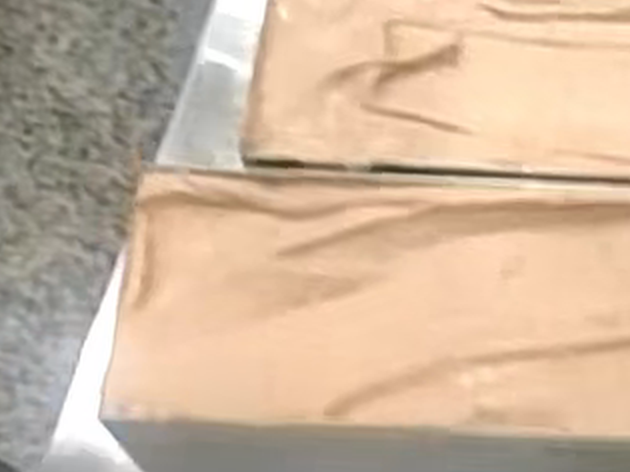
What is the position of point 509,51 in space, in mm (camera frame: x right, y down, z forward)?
(78, -75, 488)

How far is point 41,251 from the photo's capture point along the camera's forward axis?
1472 millimetres

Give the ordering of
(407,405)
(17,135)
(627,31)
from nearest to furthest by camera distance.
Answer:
1. (407,405)
2. (627,31)
3. (17,135)

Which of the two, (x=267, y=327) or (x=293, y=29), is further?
(x=293, y=29)

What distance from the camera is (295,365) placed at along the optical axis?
0.434 m

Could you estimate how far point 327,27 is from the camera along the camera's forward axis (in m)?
0.497

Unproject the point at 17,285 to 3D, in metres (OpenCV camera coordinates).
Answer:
(-0.333, 0.056, 1.457)

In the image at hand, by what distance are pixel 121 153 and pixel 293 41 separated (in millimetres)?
1059

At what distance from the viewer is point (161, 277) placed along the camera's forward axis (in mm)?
456

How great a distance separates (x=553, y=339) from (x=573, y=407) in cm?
2.7

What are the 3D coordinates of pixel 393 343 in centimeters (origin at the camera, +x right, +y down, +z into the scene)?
(2.8, 3.8, 43.3)

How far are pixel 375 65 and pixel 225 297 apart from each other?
108 millimetres

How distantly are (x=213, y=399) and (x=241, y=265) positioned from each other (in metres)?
0.054

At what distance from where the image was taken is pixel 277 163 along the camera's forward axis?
0.468 metres

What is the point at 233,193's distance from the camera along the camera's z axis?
1.535 ft

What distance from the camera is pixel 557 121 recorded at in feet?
1.521

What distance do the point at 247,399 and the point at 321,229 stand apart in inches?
2.78

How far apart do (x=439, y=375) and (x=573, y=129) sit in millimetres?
113

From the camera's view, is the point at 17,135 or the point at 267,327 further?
the point at 17,135

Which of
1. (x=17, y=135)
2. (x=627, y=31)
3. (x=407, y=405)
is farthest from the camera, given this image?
(x=17, y=135)

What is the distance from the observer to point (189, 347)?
0.442 metres

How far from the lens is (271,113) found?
491mm

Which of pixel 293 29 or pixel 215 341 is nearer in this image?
pixel 215 341
